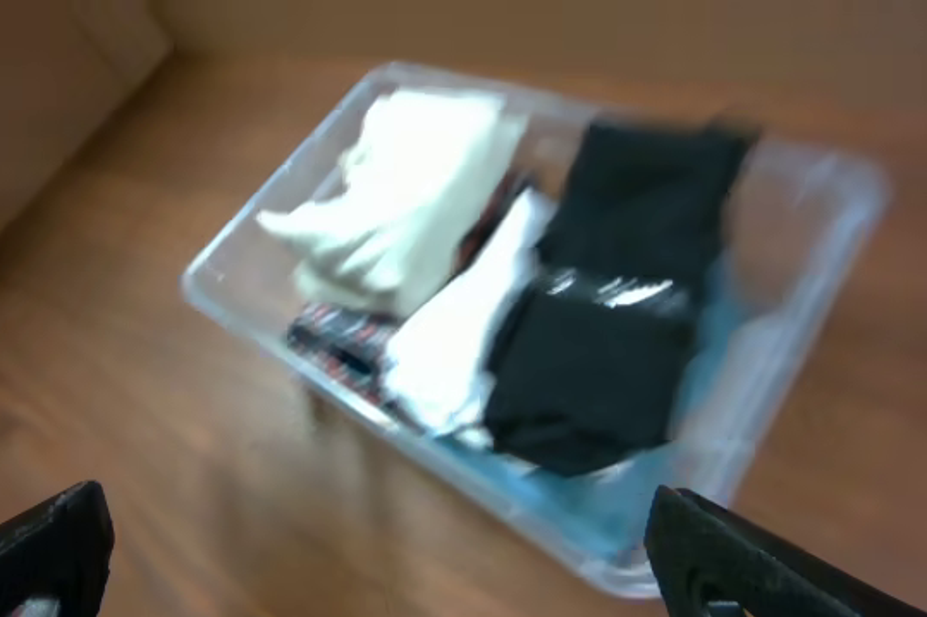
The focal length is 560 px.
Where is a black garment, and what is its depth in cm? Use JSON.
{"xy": [590, 360], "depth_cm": 31.3}
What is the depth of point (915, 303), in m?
0.389
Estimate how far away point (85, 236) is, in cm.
75.1
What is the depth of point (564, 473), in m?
0.329
